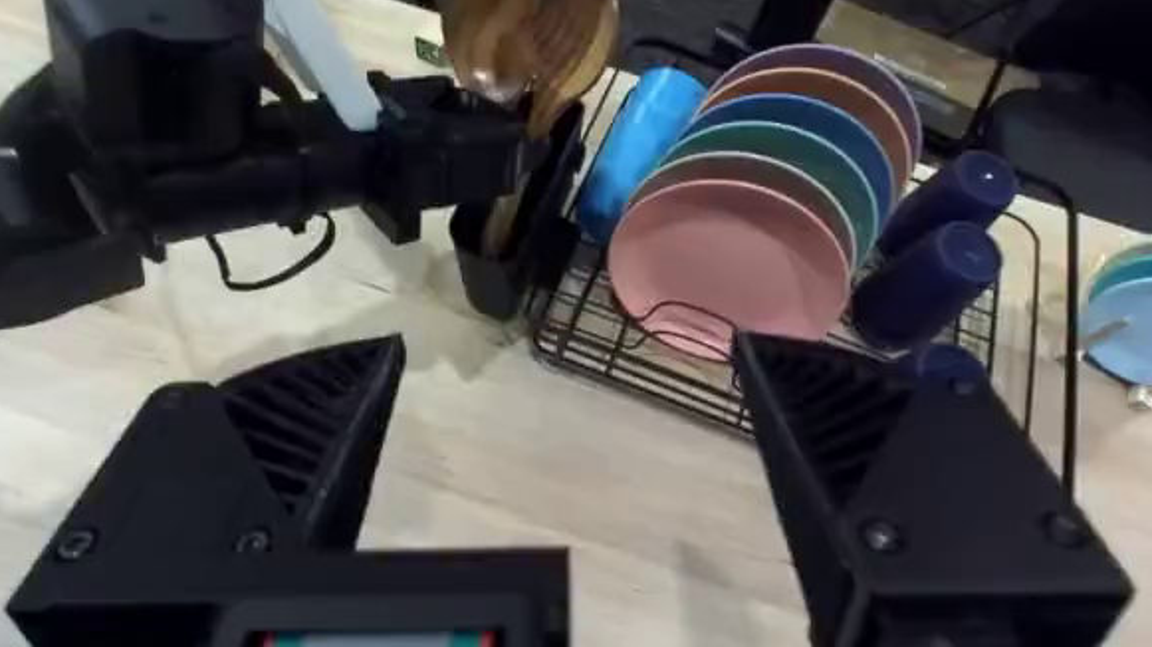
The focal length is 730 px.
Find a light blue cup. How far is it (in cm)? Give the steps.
Location: (665, 98)
Endpoints: (584, 230), (682, 71)
Size in the image = √((682 - 584)² + (230 - 71)²) = 187 px
True size ≈ 16.2 cm
Distance = focal length · true size / size in the image = 730 · 16.2 / 187 = 63.2 cm
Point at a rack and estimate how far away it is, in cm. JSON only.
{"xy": [591, 342], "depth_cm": 59.8}
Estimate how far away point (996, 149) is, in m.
1.337
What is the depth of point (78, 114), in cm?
27.2
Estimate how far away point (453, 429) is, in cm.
55.1
